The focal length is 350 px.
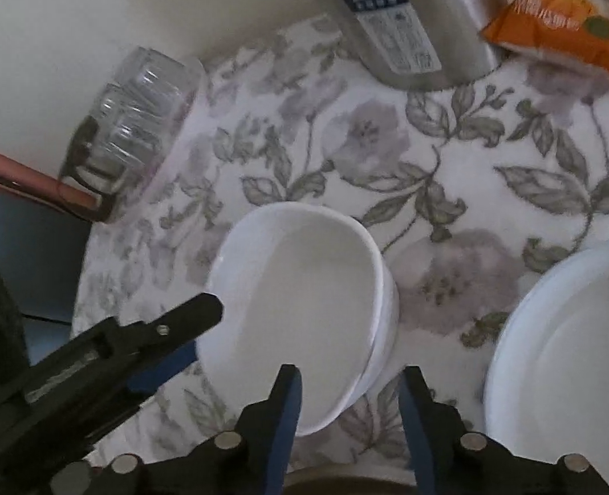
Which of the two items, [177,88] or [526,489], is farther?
[177,88]

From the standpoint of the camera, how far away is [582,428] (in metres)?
0.114

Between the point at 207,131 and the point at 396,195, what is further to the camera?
the point at 207,131

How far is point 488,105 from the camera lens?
19.4 centimetres

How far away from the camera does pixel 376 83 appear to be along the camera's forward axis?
0.255m

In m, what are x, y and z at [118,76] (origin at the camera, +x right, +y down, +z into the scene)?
(-0.288, -0.264, 0.434)

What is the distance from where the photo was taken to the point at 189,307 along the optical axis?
0.567 feet

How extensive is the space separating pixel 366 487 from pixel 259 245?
0.485ft

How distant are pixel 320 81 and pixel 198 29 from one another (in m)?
0.263

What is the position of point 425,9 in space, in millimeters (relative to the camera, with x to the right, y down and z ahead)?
(63, -138, 158)

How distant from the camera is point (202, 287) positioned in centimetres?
30.4

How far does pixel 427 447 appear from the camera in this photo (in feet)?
0.235

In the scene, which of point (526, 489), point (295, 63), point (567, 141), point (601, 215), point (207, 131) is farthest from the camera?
point (207, 131)

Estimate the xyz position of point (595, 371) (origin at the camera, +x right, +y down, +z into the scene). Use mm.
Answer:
(140, 58, 119)

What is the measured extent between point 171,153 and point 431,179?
31.5 centimetres

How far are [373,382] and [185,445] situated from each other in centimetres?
19.8

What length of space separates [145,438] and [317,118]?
0.359m

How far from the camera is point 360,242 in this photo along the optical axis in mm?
155

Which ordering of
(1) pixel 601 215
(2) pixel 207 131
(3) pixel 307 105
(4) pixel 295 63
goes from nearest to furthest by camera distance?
(1) pixel 601 215, (3) pixel 307 105, (4) pixel 295 63, (2) pixel 207 131

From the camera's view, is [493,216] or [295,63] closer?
[493,216]

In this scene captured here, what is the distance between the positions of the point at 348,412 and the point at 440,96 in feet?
0.718

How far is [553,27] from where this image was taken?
0.140 meters

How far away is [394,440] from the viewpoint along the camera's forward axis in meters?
0.171
